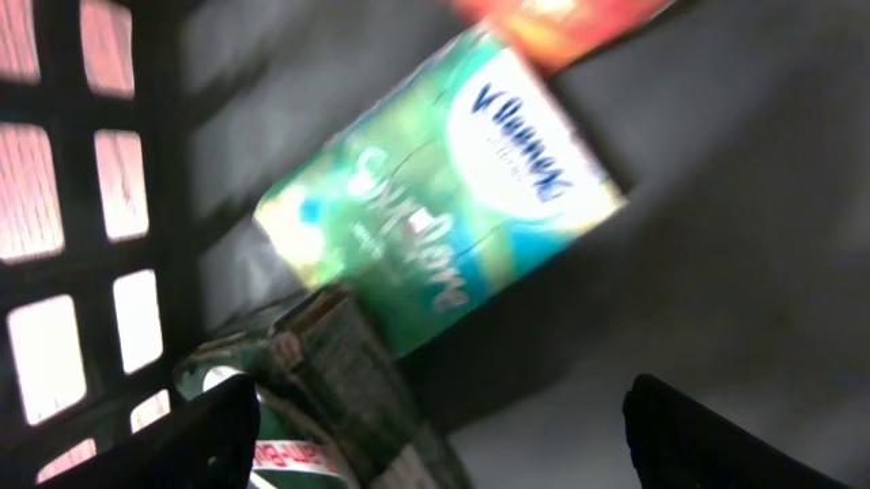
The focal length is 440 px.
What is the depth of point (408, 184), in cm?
10.2
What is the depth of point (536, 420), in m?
0.140
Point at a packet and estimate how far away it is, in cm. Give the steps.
Pixel: (457, 185)
Edge pixels: (326, 283), (557, 108)
Size in pixels = √((557 − 326)² + (283 − 108)²) = 290 px
True size ≈ 6.8 cm
Distance from the camera = focal length × true size ÷ size in pixels = 440 × 6.8 ÷ 290 = 10.3 cm
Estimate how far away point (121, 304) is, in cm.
10.8
